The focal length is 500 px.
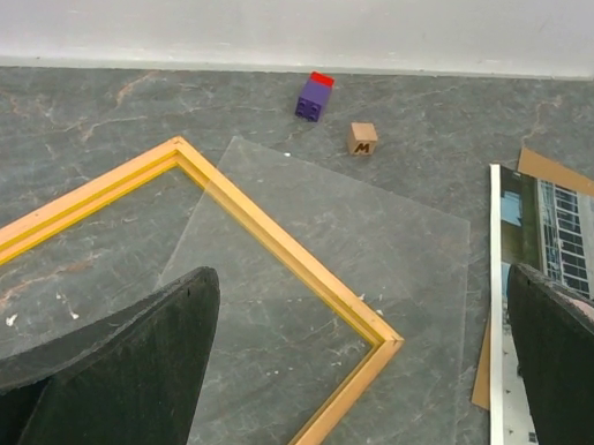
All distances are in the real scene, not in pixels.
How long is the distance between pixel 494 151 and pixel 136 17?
502 mm

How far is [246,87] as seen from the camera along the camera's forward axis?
671mm

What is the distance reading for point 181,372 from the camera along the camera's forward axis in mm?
124

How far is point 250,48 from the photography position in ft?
2.271

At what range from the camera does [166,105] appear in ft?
2.064

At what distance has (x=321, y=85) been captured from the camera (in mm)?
646

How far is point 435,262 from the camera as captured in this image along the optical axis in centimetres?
56.6

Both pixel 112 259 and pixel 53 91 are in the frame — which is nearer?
pixel 112 259

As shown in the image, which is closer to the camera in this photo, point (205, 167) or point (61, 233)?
point (61, 233)

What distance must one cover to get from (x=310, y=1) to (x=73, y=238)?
0.405 metres

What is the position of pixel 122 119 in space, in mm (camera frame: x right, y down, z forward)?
(-197, -119, 605)

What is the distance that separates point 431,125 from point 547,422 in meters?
0.631

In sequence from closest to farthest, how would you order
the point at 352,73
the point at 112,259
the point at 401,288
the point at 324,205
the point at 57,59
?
the point at 112,259, the point at 401,288, the point at 324,205, the point at 57,59, the point at 352,73

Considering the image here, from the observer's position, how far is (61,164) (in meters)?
0.557

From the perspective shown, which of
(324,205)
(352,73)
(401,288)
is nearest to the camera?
(401,288)

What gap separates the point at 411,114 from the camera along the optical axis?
702 mm

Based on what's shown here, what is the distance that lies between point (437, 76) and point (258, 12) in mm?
296

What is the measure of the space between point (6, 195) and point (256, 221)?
0.788 feet

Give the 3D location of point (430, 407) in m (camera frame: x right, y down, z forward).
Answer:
(0.130, 0.179, 0.470)

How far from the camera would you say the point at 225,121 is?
63.0 centimetres

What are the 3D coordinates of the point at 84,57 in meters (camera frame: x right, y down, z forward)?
(-0.256, -0.203, 0.648)

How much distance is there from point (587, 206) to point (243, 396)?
533 millimetres
